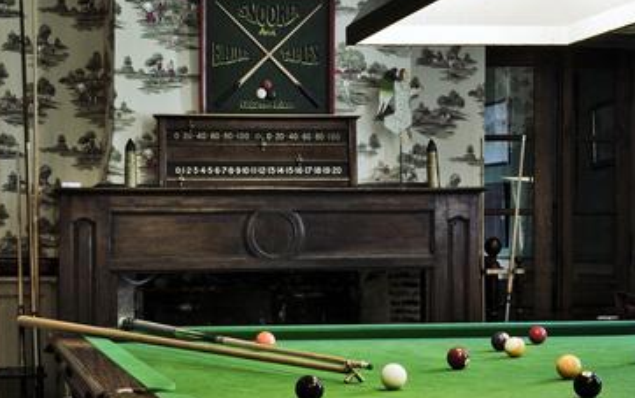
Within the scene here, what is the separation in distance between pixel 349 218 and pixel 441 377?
284cm

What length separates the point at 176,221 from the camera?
17.8 feet

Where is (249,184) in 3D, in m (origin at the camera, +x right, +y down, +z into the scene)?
(-0.32, -0.07, 5.68)

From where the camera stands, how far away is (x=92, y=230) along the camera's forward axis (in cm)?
534

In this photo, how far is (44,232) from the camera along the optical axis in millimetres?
5859

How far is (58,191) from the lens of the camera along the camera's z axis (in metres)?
5.36

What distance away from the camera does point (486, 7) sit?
11.0 feet

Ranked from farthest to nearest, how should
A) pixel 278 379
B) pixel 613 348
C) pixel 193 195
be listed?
pixel 193 195, pixel 613 348, pixel 278 379

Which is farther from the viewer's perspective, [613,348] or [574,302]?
[574,302]

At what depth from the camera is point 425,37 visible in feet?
11.5

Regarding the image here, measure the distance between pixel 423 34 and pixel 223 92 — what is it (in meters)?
2.36

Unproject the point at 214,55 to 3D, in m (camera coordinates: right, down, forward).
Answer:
(-0.49, -0.68, 5.74)

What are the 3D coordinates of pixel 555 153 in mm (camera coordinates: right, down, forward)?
(1402, -267, 7242)

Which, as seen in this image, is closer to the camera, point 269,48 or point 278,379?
point 278,379

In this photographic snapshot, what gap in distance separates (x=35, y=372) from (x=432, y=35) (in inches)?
118

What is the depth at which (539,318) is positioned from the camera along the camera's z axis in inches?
282

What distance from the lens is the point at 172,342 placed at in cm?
316

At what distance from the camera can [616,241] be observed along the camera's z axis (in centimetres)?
749

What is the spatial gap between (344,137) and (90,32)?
54.1 inches

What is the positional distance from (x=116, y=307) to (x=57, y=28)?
1.49 m

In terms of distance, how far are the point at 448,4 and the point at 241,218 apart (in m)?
2.37

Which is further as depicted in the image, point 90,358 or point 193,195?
point 193,195

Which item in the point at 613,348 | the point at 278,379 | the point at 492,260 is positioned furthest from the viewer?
the point at 492,260
